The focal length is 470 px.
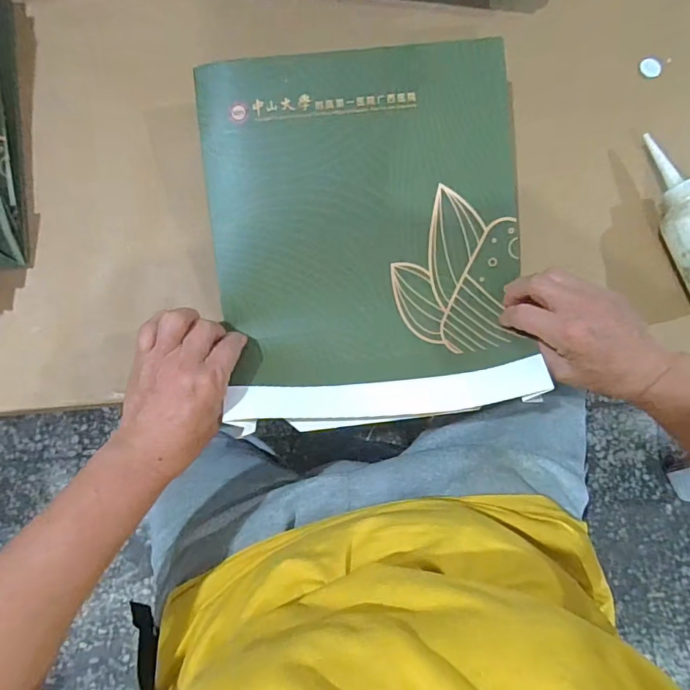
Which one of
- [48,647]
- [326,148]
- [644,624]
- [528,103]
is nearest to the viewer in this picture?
[48,647]

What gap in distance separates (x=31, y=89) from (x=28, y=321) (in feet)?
0.718

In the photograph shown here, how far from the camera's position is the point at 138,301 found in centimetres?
42.4

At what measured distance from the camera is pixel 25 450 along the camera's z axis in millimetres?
1042

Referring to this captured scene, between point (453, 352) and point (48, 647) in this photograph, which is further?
point (453, 352)

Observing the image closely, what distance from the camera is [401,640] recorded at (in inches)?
8.79

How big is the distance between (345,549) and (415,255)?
250mm

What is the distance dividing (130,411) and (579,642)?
30.8 cm

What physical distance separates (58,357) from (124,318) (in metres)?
0.065

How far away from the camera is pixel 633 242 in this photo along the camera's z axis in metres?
0.440

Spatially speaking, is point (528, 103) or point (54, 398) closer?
point (54, 398)

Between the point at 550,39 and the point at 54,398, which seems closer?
the point at 54,398

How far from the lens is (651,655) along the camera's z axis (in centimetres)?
105.3

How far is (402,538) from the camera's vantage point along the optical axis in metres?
0.347

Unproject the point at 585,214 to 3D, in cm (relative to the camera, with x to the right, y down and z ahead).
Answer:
(22.5, -12.2, 44.0)

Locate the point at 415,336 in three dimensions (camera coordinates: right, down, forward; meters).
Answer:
(0.063, -0.008, 0.421)

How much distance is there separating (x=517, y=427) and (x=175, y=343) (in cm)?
35.9

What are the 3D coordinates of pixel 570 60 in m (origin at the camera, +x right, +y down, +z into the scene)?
(0.219, -0.277, 0.457)

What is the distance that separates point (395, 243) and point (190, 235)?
0.187m

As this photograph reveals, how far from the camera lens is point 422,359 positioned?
419 mm

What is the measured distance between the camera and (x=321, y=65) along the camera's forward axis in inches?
15.31

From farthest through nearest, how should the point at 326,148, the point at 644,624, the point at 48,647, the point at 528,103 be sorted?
the point at 644,624 → the point at 528,103 → the point at 326,148 → the point at 48,647

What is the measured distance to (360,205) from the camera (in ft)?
1.346
